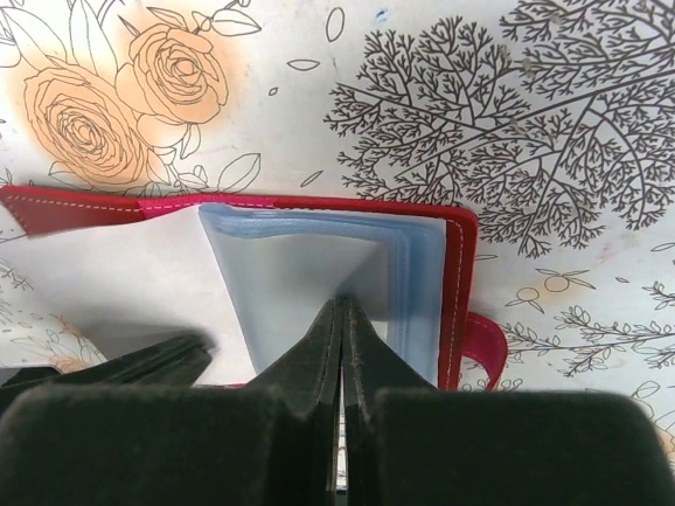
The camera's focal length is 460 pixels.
I'd like to know the distance between the spot at pixel 599,174 and the spot at pixel 556,281. Answer in m. A rough figure will do.
0.04
closer one? the spot at pixel 464,48 / the spot at pixel 556,281
spot at pixel 464,48
Which of the spot at pixel 523,210 and the spot at pixel 589,409 is the camera farther from?
spot at pixel 523,210
What distance separates the spot at pixel 442,355 from the camera? Answer in m. A rough figure will do.
0.16
Give the depth of the spot at pixel 599,174 relative to the camera. Answer in m. A rough figure will do.
0.11
